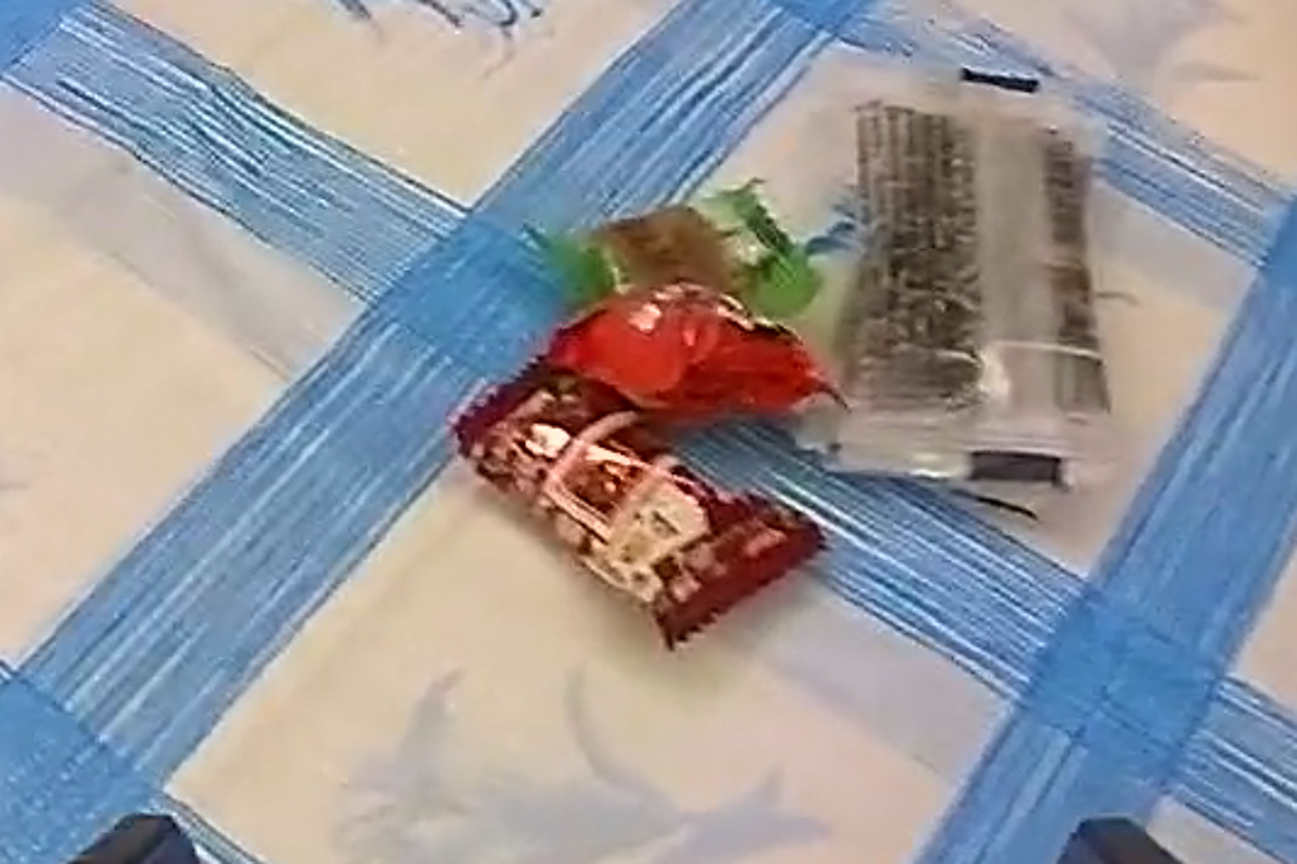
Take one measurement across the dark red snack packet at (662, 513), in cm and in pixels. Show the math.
Real size ≈ 4.8 cm
Edges: (516, 379), (751, 594)
Size in pixels = √((751 − 516)² + (594 − 379)²) = 319 px
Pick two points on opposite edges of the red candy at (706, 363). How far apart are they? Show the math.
Real size ≈ 3.4 cm
Edges: (591, 306), (794, 408)
Size in pixels = √((794 − 591)² + (408 − 306)²) = 227 px
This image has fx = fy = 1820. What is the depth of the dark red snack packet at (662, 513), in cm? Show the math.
Depth = focal length × real size ÷ size in pixels = 1820 × 4.8 ÷ 319 = 27.4 cm
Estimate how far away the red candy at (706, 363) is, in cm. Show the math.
Depth = focal length × real size ÷ size in pixels = 1820 × 3.4 ÷ 227 = 27.3 cm
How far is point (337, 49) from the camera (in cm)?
33.3
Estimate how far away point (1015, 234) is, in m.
0.295
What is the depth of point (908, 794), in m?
0.256
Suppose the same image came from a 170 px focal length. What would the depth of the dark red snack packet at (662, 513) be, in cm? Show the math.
Depth = focal length × real size ÷ size in pixels = 170 × 4.8 ÷ 319 = 2.6 cm
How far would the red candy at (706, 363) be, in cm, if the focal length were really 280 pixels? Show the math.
Depth = focal length × real size ÷ size in pixels = 280 × 3.4 ÷ 227 = 4.2 cm
